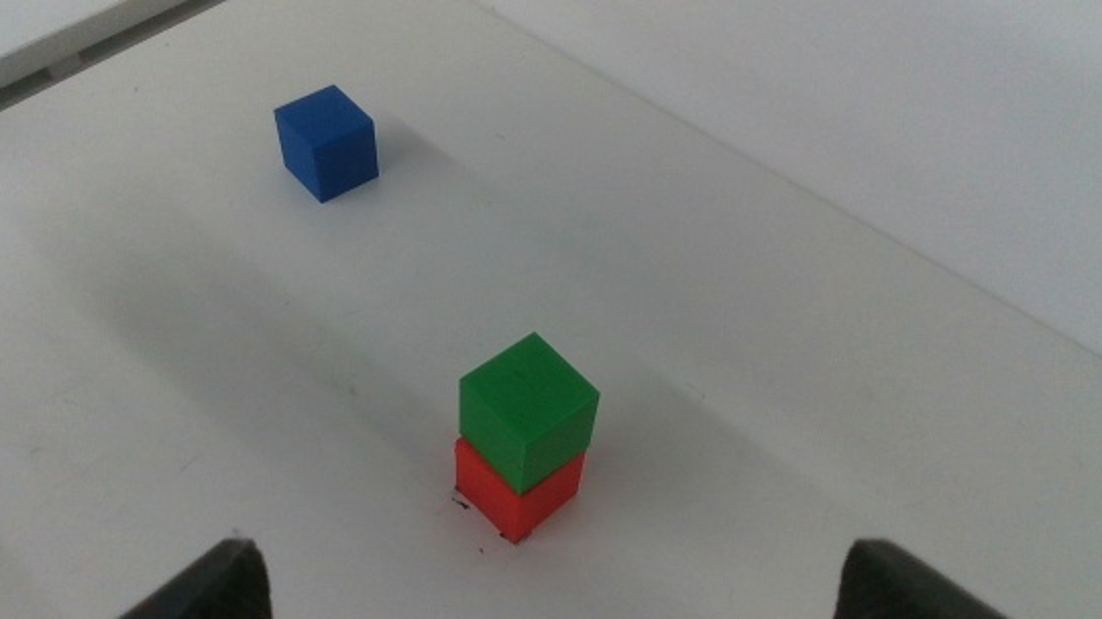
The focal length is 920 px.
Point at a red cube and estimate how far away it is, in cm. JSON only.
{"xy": [518, 493], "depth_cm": 46.8}
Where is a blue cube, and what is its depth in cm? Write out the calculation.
Position in the image: (326, 139)
Endpoints: (308, 96), (349, 189)
Size in the image = sqrt((349 - 308)**2 + (189 - 96)**2) = 102 px
Real size ~ 6.8 cm
Distance from the camera = focal length * real size / size in the image = 920 * 6.8 / 102 = 61.3 cm
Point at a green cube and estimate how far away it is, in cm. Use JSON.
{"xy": [528, 402], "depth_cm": 43.8}
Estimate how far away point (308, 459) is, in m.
0.54
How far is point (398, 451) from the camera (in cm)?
54.1
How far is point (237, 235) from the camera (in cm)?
63.3
